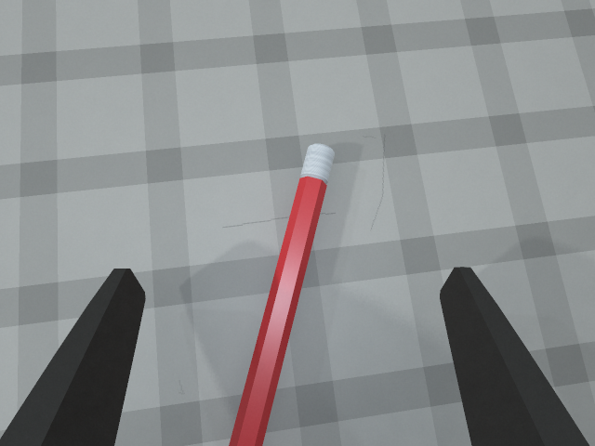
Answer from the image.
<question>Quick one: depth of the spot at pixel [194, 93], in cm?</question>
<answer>14.3cm</answer>
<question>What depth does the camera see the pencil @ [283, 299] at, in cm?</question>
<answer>12.0cm</answer>
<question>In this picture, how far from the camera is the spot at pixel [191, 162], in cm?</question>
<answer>13.8cm</answer>
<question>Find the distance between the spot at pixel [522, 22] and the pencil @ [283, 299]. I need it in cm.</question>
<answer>15.7cm</answer>
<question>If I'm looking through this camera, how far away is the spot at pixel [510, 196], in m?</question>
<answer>0.142m</answer>
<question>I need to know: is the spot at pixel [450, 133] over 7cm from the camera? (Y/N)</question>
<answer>Y</answer>
